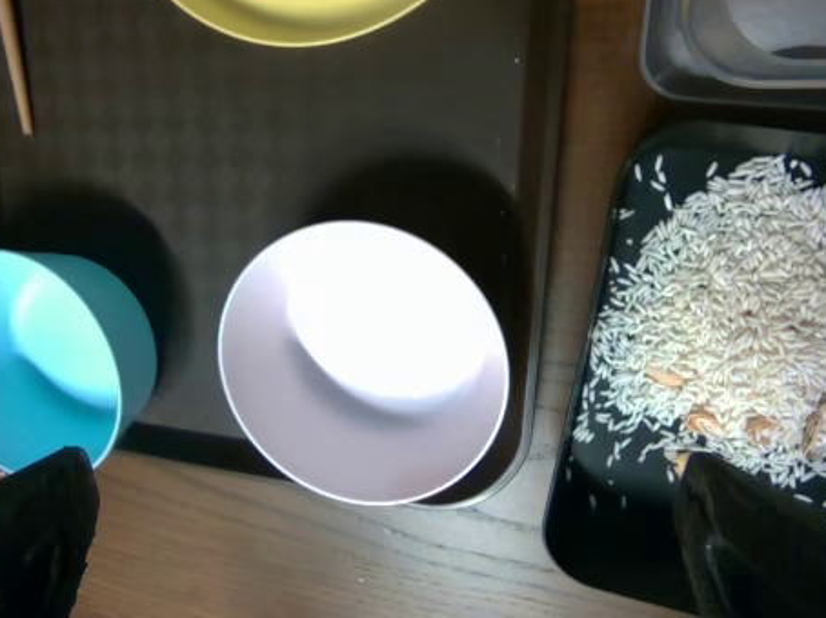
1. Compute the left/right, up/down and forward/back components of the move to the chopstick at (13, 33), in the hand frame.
left: 18.4 cm, up: 6.6 cm, forward: 24.6 cm
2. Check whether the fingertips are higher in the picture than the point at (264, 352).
no
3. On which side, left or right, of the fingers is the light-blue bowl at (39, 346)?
left
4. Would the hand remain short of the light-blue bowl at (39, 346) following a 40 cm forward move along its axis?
no
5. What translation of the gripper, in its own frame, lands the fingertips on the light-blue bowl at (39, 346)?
left: 19.5 cm, down: 9.8 cm, forward: 21.7 cm
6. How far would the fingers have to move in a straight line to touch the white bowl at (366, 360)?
roughly 18.3 cm
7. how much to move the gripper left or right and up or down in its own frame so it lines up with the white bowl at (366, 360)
left: 0.7 cm, down: 7.5 cm
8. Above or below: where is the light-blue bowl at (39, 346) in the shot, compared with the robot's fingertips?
above
